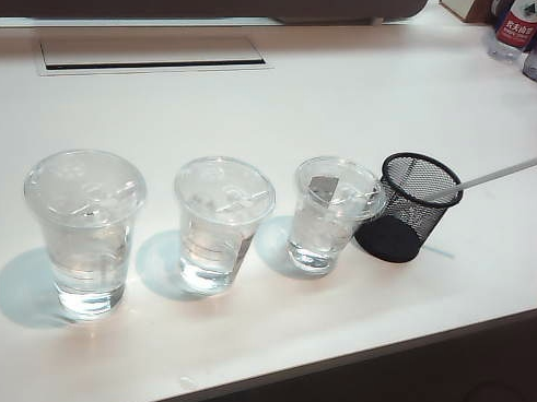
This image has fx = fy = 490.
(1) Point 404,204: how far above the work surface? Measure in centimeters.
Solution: 8.1
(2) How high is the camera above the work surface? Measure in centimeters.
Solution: 42.5
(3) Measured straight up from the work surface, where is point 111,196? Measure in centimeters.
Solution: 14.3
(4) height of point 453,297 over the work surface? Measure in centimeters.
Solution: 0.0
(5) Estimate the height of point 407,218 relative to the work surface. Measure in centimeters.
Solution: 6.2
